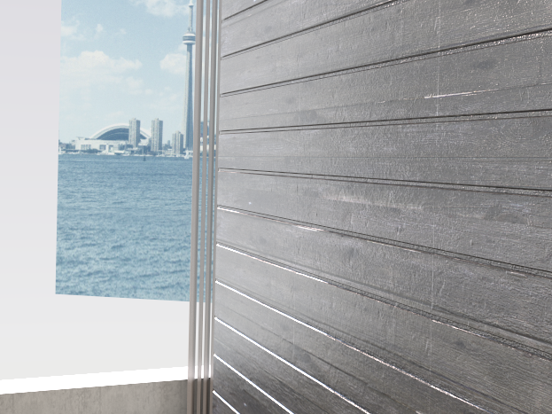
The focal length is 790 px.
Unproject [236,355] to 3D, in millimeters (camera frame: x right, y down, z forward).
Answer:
(-128, 468, 2516)

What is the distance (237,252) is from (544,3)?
1.45 m

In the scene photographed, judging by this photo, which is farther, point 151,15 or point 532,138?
point 151,15

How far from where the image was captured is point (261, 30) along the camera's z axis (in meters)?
2.32

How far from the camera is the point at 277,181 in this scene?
87.1 inches

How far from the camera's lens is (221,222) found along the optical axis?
2.64m

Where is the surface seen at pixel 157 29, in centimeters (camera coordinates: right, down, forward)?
(-495, -739, 3223)

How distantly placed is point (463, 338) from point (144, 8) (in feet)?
106

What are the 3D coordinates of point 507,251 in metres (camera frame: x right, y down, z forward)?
(0.38, 0.07, 1.34)

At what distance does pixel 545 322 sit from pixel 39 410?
2287 mm

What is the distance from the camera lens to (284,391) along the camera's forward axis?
7.13 ft

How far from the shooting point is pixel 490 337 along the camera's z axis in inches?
54.7

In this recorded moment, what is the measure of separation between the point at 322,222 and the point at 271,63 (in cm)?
55

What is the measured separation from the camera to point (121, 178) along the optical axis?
32779 millimetres

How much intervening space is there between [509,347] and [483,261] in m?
0.15

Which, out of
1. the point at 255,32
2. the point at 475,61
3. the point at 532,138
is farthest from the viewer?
the point at 255,32

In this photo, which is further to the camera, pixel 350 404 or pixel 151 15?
pixel 151 15

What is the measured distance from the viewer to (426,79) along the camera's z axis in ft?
5.07

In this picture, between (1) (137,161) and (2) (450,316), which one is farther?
(1) (137,161)

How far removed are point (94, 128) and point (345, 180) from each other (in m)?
32.1

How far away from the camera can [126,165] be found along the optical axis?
107 ft

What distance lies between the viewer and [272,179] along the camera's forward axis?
2245mm

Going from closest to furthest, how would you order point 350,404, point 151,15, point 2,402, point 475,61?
point 475,61
point 350,404
point 2,402
point 151,15
